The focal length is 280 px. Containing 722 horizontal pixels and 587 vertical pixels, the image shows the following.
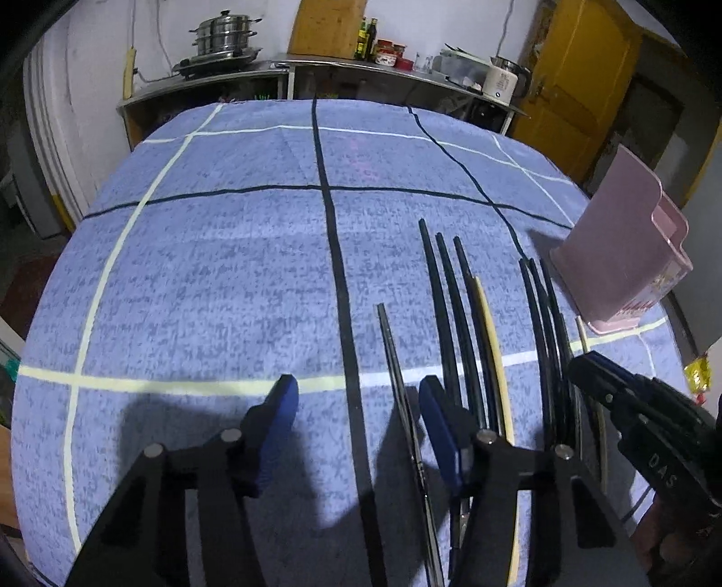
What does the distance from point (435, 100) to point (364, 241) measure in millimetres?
1494

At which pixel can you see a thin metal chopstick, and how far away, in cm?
(393,363), 13.5 cm

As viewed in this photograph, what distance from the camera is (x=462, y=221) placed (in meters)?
0.214

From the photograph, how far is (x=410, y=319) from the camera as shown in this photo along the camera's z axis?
15.2 cm

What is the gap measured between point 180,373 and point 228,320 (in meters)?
0.037

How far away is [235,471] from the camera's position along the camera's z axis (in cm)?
6.2

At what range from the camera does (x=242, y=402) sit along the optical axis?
0.112m

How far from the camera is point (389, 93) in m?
1.101

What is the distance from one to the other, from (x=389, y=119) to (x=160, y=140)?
0.328 meters

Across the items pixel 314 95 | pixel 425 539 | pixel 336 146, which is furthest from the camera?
pixel 314 95

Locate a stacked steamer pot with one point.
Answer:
(225,33)

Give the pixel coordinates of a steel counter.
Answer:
(280, 72)

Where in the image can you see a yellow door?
[582, 86]

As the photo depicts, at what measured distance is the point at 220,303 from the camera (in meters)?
0.137

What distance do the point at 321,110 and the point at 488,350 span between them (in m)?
0.385

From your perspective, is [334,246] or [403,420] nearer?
[403,420]

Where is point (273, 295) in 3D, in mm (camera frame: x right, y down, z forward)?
(-45, -8, 145)

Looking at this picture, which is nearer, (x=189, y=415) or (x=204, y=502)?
(x=204, y=502)

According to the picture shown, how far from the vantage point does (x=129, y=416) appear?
93 mm

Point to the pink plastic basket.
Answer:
(627, 252)

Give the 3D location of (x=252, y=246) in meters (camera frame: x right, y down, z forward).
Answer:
(-0.065, -0.039, 0.162)

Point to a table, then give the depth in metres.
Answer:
(216, 270), 0.147 metres

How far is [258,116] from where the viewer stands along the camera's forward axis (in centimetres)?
29.6
